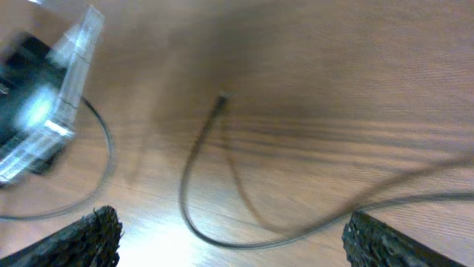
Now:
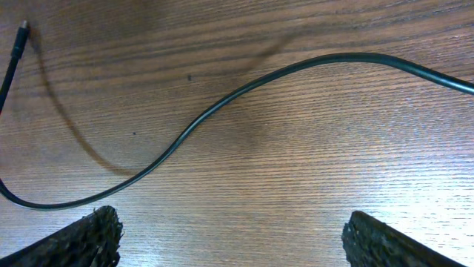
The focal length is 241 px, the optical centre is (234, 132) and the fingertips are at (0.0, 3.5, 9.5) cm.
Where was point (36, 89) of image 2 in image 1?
[217, 140]
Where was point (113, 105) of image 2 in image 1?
[277, 170]
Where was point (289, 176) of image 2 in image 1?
out of view
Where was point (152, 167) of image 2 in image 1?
[303, 235]
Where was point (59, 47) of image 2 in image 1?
[243, 114]
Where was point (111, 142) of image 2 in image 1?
[268, 199]
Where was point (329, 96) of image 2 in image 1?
out of view
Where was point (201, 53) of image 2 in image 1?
[374, 147]
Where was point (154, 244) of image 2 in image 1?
out of view
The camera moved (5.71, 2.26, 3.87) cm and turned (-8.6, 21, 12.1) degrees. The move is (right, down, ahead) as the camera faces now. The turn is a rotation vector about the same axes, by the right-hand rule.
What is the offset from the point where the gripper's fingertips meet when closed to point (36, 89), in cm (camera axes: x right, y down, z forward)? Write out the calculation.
Same point in image 1: (217, 140)
Lens distortion: small
Corrected for the turn = (217, 140) rotated by (8.6, -21, -12.1) degrees = (120, 116)
Shift in x = 120 − 36 = 84 px
Pixels from centre = 120 − 234 = -114 px
Depth = (focal length × move right − pixels from centre × move ahead) ÷ shift = (241 × 5.71 − (-114) × 3.87) ÷ 84 = (1376.11 − (-441.18)) ÷ 84 = 1817.29 ÷ 84 = 21.6 cm
Right of the camera ≈ -18.0 cm
Down from the camera ≈ -4.0 cm
From the fingertips = (right, down, depth) − fingertips = (-18.0, -4.0, 21.6) − (0.0, 3.5, 9.5) = (-18.0, -7.5, 12.1) cm
Between the fingers? no
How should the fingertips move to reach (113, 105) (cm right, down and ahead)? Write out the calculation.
Same point in image 1: (277, 170)
Lens distortion: small
Corrected for the turn = (277, 170) rotated by (8.6, -21, -12.1) degrees = (191, 133)
Shift in x = 191 − 113 = 78 px
Pixels from centre = 191 − 234 = -43 px
Depth = (focal length × move right − pixels from centre × move ahead) ÷ shift = (241 × 5.71 − (-43) × 3.87) ÷ 78 = (1376.11 − (-166.41)) ÷ 78 = 1542.52 ÷ 78 = 19.8 cm
Right of the camera = (x − centre x) × depth ÷ focal length = (113 − 234) × 19.8 ÷ 241 = -9.9 cm
Down from the camera = (y − centre y) × depth ÷ focal length = (105 − 132) × 19.8 ÷ 241 = -2.2 cm
From the fingertips = (right, down, depth) − fingertips = (-9.9, -2.2, 19.8) − (0.0, 3.5, 9.5) = (-9.9, -5.7, 10.3) cm
Between the fingers? no
